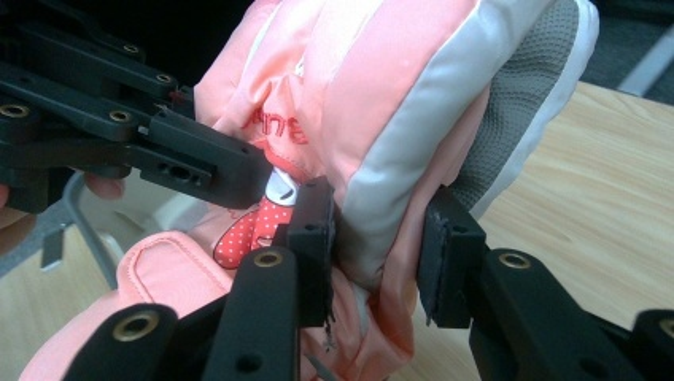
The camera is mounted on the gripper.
(1) Would the surface at (148, 75) be farther from the viewpoint than the surface at (323, 238)?
A) Yes
B) No
Solution: A)
(2) How far is the surface at (85, 138) from where the picture was taken?
A) 12.9 cm
B) 8.8 cm
C) 6.0 cm
Solution: B)
(3) Could you check if the surface at (406, 143) is closer to the camera than 5 cm?
A) Yes
B) No
Solution: B)
(4) How far back from the lens is the surface at (388, 362)?
A) 4.6 cm
B) 10.2 cm
Solution: B)
(5) distance camera the surface at (325, 140)
A) 8.1 cm
B) 4.1 cm
C) 16.1 cm
Solution: A)
(6) For this image, determine the depth of the surface at (32, 89).
A) 58.2 cm
B) 16.5 cm
C) 8.8 cm
D) 31.0 cm
Solution: C)
